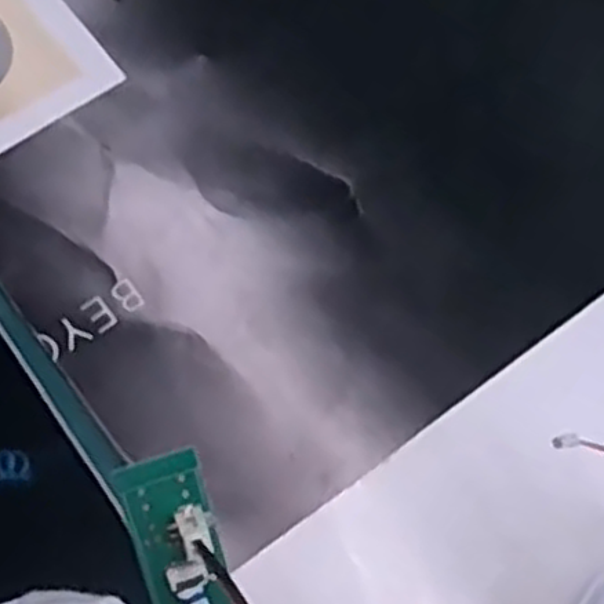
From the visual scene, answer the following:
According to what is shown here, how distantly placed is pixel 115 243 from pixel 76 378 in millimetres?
45

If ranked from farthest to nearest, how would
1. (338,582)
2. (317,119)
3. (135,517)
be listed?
(317,119) → (338,582) → (135,517)

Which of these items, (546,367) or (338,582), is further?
(546,367)

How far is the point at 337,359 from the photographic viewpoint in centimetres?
28.9

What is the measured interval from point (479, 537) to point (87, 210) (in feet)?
0.506

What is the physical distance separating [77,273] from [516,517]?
14.9cm

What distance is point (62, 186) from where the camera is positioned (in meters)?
0.302

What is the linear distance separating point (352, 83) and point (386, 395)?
112 millimetres

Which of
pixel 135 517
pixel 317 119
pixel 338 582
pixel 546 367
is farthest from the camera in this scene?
pixel 317 119

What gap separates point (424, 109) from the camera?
33.0 centimetres

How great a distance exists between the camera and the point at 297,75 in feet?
1.085

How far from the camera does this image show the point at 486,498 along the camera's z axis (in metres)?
0.276

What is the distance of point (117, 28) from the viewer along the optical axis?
0.335m

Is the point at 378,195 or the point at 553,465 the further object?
the point at 378,195

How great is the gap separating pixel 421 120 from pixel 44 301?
138mm

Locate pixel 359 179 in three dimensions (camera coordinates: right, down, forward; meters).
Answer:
(0.018, -0.039, 0.316)

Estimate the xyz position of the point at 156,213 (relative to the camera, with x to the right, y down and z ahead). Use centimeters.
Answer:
(-4.7, -2.8, 30.2)

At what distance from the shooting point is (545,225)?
0.313 metres

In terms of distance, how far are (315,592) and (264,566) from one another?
1.6 centimetres

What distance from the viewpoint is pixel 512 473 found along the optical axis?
0.920 ft

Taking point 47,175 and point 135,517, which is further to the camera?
point 47,175

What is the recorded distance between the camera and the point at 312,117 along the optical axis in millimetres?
324

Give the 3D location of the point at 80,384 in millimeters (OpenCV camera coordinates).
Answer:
(-67, 25, 281)
